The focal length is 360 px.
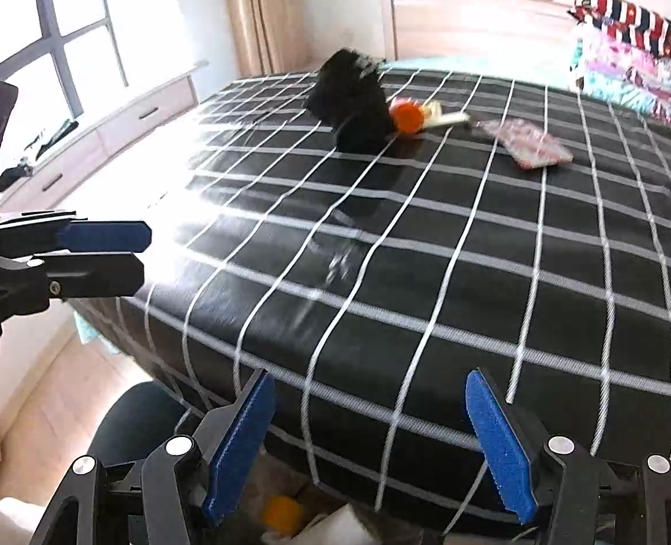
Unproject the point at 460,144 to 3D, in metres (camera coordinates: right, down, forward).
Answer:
(0.113, -0.121, 0.301)

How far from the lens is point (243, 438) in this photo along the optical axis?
0.09m

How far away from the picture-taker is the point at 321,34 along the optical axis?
1979 millimetres

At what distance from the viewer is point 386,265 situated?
0.21 m

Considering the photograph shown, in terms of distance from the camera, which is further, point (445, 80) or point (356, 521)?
point (445, 80)

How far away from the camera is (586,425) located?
4.72 inches

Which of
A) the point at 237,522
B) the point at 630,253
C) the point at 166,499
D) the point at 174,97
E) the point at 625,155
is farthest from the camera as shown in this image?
the point at 174,97

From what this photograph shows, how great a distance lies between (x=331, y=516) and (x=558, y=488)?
1.047ft

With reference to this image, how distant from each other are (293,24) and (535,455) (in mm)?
2413

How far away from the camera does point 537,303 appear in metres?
0.17

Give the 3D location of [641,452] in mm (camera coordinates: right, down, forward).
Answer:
(140, 84, 102)

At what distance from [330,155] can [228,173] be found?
0.340 feet

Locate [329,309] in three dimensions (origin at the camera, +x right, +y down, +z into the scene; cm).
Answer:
(-0.3, 2.1, 19.7)

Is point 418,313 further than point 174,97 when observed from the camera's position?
No

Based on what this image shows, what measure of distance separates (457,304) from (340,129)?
0.639 ft

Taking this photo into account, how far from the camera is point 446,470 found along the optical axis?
0.15 m

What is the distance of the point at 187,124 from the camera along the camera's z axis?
0.50 m

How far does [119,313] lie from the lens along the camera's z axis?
267 mm

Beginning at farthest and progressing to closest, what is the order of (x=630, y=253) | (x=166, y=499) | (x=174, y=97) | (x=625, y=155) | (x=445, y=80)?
(x=174, y=97)
(x=445, y=80)
(x=625, y=155)
(x=630, y=253)
(x=166, y=499)

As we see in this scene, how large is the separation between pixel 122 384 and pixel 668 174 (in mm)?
1527

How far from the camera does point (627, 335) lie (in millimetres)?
141

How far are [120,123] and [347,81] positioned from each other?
150.1 centimetres

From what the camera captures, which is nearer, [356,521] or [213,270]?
[213,270]
